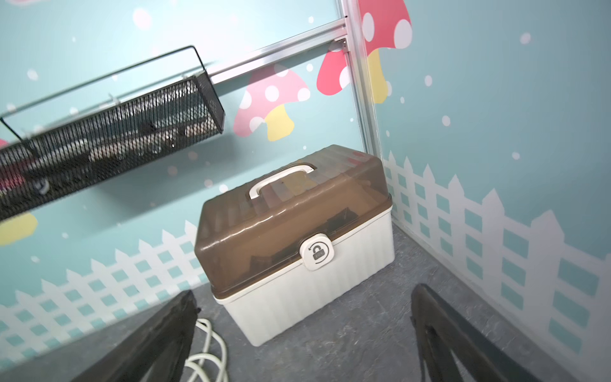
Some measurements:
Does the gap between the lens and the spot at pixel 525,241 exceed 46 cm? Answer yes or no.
No.
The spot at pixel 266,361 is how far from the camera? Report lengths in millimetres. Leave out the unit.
352
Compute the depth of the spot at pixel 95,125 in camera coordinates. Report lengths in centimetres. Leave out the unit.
31.0
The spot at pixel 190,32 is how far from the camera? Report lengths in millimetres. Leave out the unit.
441
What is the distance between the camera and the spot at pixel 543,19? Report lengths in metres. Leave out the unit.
0.179
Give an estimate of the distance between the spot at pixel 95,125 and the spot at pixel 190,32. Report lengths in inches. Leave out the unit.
10.3
